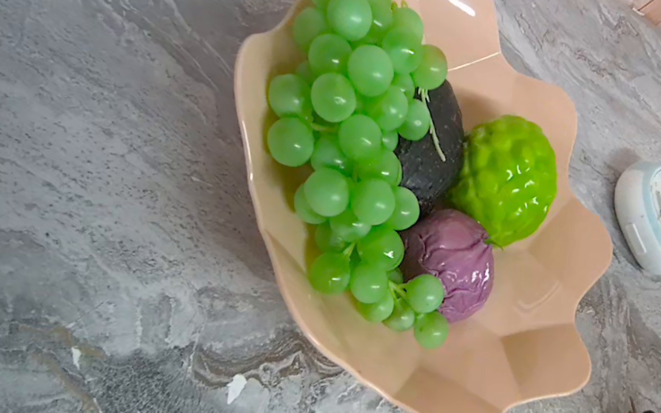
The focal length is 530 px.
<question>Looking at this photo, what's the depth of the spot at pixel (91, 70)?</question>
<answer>around 27.5 centimeters</answer>
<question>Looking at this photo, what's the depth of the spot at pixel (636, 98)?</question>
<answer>around 56.7 centimeters</answer>
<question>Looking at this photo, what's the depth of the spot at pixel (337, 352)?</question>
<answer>around 22.0 centimeters</answer>
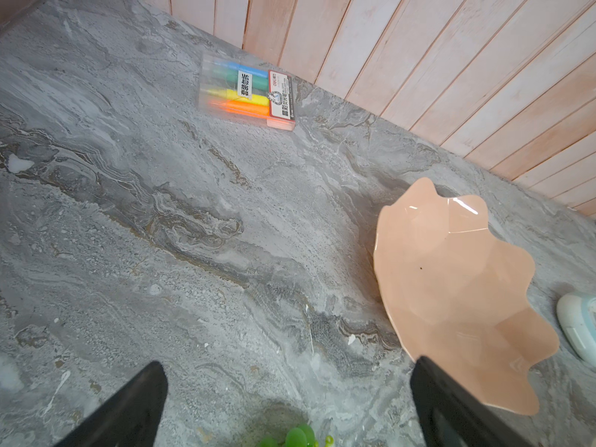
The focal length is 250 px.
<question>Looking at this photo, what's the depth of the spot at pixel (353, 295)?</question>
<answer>around 31.0 centimeters</answer>
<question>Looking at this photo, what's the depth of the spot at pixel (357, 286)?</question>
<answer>around 31.6 centimeters</answer>
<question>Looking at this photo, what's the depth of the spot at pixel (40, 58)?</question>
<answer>around 29.1 centimeters</answer>
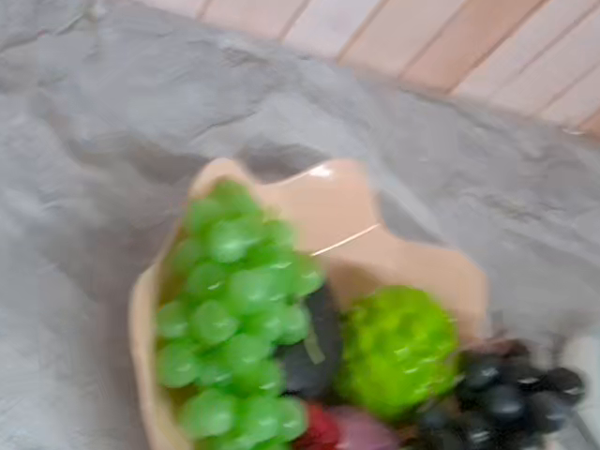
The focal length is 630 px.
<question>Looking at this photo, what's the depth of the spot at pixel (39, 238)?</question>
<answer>around 32.6 centimeters</answer>
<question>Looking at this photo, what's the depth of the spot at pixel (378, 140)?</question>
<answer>around 56.1 centimeters</answer>
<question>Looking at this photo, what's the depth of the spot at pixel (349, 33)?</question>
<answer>around 60.5 centimeters</answer>
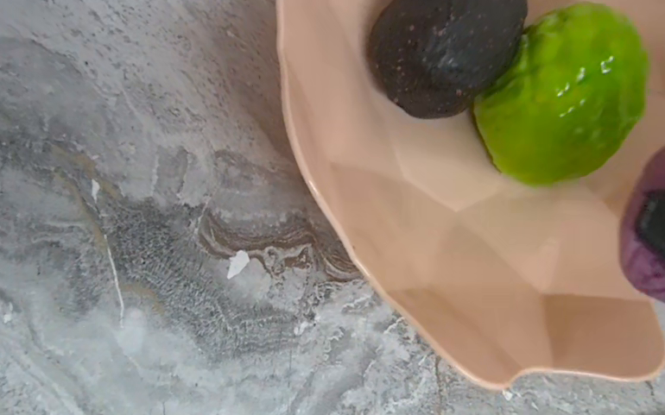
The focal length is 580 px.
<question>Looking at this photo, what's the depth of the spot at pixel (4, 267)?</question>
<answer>around 20.0 centimeters</answer>
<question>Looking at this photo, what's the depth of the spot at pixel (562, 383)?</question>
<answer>around 31.8 centimeters</answer>
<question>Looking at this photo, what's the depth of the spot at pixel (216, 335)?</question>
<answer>around 23.1 centimeters</answer>
